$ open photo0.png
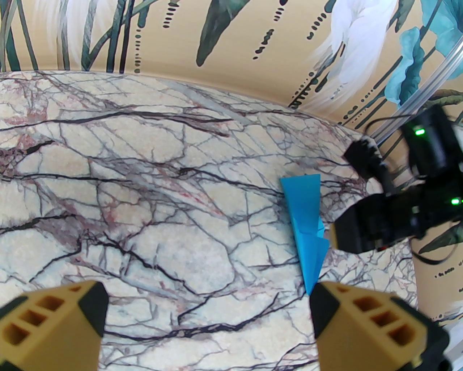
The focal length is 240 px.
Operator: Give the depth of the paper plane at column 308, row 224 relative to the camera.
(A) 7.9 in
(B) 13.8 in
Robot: (B) 13.8 in
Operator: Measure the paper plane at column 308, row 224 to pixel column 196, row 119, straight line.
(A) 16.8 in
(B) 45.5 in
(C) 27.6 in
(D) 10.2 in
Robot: (D) 10.2 in
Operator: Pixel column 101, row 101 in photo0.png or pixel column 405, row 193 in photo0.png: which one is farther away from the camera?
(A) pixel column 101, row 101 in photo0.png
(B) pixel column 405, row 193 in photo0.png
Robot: (A) pixel column 101, row 101 in photo0.png
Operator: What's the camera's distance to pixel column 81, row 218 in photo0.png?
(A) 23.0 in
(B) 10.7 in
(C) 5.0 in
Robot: (B) 10.7 in
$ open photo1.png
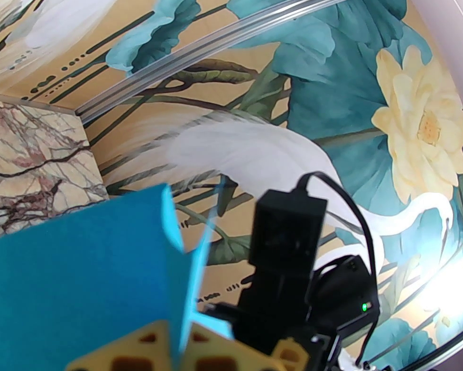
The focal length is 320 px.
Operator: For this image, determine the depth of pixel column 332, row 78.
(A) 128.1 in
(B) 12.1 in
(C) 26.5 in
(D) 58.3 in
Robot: (C) 26.5 in
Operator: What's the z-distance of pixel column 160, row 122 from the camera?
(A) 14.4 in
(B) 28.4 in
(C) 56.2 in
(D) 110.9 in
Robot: (B) 28.4 in
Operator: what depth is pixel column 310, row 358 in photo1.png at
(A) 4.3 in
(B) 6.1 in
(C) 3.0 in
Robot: (B) 6.1 in
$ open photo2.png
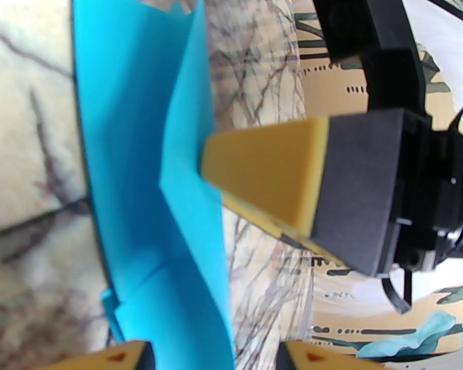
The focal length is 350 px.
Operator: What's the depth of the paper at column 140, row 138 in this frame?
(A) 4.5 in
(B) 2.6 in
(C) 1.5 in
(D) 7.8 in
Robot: (A) 4.5 in
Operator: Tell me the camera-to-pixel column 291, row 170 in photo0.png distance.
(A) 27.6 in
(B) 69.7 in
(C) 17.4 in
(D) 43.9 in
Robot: (C) 17.4 in
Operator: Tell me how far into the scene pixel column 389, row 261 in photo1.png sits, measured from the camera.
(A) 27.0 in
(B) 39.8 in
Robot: (A) 27.0 in
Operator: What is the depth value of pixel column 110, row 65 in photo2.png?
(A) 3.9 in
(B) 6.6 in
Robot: (A) 3.9 in
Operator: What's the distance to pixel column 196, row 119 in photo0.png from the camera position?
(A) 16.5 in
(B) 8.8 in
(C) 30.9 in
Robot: (A) 16.5 in
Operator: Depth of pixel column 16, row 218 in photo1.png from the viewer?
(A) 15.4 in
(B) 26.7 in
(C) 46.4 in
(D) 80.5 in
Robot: (A) 15.4 in
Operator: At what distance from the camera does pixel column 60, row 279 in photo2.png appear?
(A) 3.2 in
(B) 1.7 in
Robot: (A) 3.2 in
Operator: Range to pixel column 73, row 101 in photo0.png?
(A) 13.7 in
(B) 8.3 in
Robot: (A) 13.7 in
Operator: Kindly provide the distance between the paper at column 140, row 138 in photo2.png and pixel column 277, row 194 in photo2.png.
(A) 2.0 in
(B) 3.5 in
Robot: (A) 2.0 in
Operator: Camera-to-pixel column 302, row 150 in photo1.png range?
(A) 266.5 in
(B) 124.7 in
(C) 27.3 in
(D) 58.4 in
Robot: (C) 27.3 in
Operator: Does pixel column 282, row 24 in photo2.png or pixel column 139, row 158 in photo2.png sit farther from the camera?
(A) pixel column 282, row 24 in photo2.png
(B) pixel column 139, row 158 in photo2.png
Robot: (A) pixel column 282, row 24 in photo2.png
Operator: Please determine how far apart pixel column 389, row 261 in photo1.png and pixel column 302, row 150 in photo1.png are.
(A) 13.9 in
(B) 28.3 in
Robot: (A) 13.9 in
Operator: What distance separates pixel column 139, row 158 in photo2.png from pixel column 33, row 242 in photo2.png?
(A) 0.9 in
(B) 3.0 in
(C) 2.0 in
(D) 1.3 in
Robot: (C) 2.0 in
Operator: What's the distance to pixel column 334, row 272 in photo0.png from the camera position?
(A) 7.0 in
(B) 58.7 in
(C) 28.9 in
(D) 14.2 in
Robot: (D) 14.2 in
